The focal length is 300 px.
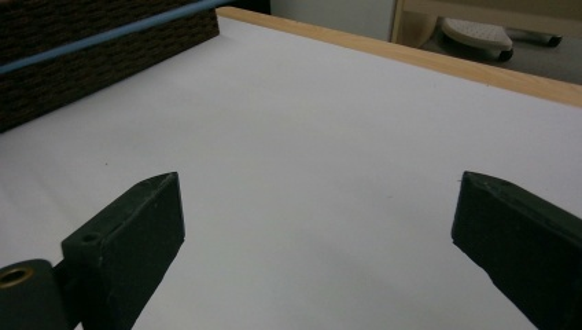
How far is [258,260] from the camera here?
0.215 metres

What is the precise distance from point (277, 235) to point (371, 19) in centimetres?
148.4

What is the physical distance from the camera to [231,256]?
0.219 metres

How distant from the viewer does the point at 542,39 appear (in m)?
1.610

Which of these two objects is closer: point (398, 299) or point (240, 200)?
point (398, 299)

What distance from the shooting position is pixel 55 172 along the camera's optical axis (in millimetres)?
300

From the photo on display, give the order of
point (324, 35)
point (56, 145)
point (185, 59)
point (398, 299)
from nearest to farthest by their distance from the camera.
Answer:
point (398, 299)
point (56, 145)
point (185, 59)
point (324, 35)

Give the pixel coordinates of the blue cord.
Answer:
[103, 36]

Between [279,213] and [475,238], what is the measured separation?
0.559 feet

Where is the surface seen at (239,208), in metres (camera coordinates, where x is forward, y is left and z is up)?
(0.250, 0.043, -0.036)

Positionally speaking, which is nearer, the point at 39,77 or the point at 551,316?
the point at 551,316

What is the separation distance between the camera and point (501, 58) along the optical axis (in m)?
1.549

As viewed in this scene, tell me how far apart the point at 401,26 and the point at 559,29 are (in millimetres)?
578

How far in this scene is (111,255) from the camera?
6.0 centimetres

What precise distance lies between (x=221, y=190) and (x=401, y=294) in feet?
0.537

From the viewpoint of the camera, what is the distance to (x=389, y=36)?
4.694ft

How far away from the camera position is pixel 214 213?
0.814ft

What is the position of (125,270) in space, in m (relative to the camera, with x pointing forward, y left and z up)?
(0.065, 0.036, -0.023)
